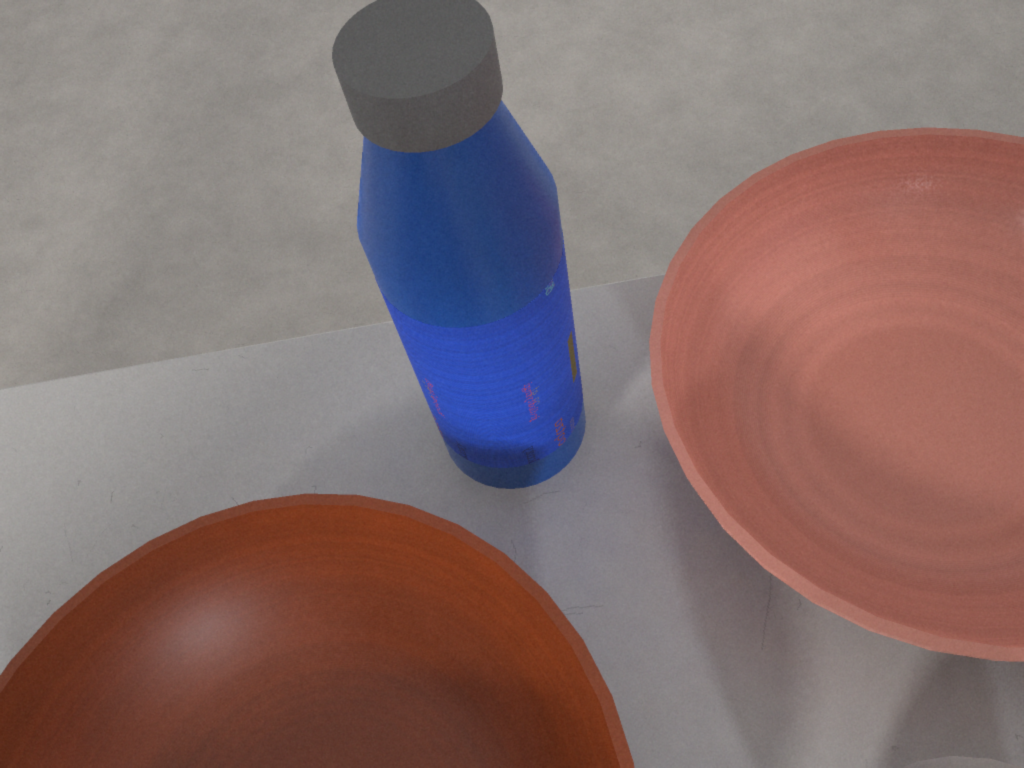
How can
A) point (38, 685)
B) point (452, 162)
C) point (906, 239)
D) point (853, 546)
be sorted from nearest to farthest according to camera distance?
point (452, 162) → point (38, 685) → point (853, 546) → point (906, 239)

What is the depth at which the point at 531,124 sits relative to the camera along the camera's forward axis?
140.3 cm

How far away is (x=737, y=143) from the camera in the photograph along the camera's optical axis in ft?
4.361

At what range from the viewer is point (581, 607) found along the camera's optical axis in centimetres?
25.9

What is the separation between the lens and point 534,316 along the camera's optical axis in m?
0.212

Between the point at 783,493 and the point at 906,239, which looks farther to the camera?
the point at 906,239

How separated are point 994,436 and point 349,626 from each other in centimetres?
19.1

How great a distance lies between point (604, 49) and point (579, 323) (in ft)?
4.186

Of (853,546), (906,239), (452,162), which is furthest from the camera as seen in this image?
(906,239)

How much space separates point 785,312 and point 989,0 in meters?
1.417

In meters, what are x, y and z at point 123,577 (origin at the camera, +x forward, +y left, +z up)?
(0.231, 0.098, -0.049)

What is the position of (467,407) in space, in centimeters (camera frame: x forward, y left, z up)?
(23.9, 1.2, -0.6)

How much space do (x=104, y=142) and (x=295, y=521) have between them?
1.478 m

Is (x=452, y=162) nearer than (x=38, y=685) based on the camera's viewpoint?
Yes

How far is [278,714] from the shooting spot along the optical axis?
25.0 centimetres

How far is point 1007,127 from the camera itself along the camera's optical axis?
128.0cm

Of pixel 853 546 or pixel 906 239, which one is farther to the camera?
pixel 906 239

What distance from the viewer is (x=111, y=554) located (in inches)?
11.29

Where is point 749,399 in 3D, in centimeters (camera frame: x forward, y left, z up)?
(27.7, -7.2, -0.5)

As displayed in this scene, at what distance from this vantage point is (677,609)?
255mm

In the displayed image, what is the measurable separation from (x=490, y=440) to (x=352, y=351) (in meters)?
0.083

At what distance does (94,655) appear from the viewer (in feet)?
0.769

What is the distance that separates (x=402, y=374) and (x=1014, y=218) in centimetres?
19.8
